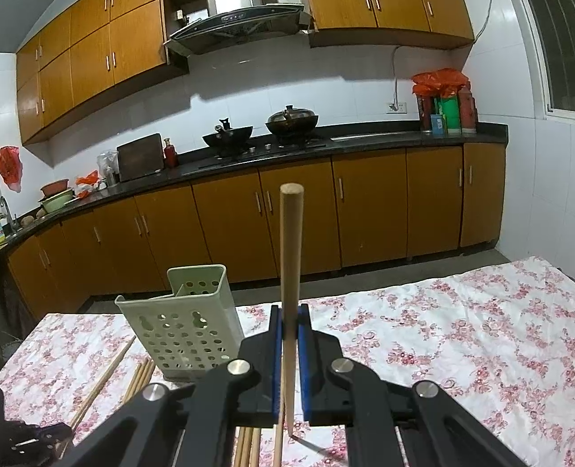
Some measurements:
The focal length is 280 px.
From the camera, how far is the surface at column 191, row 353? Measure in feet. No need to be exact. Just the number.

1

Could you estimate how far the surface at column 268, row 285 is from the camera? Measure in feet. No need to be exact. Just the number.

6

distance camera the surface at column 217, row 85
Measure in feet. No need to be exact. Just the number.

6

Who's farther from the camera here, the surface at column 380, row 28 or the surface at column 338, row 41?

surface at column 338, row 41

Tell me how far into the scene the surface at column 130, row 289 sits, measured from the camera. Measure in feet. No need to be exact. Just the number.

6

